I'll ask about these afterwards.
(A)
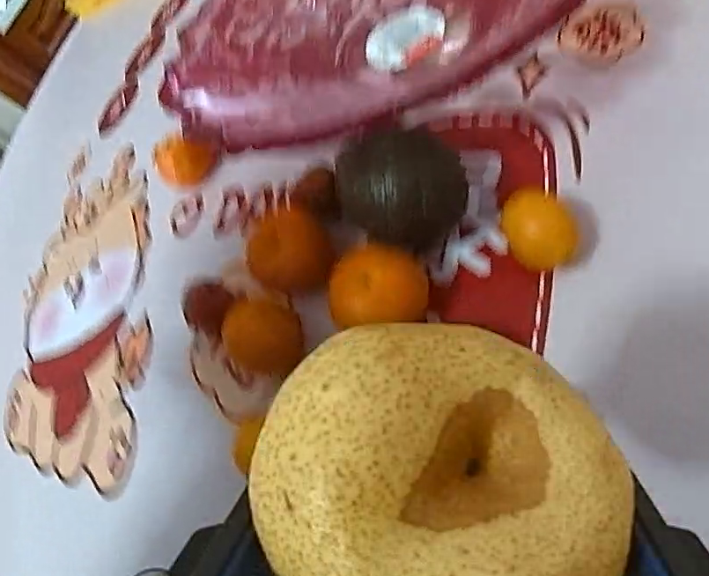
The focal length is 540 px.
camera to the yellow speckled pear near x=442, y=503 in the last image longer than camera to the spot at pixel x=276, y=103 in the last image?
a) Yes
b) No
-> b)
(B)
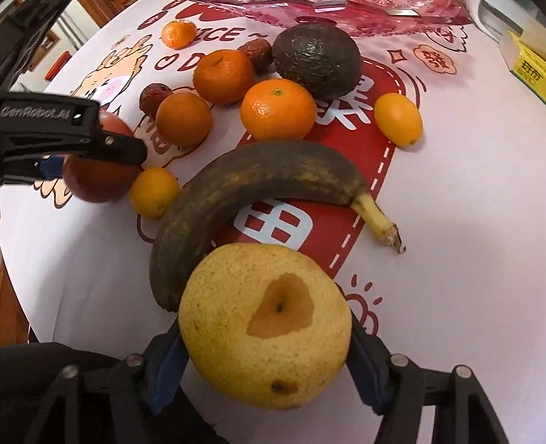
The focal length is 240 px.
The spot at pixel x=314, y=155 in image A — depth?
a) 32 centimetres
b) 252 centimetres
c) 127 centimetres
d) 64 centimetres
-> a)
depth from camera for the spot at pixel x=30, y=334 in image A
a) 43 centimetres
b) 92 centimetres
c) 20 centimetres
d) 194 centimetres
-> a)
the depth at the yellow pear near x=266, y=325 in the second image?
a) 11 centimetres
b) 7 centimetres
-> b)
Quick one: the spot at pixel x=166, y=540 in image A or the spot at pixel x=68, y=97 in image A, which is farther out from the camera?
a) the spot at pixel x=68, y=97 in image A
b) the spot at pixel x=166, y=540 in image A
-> a)
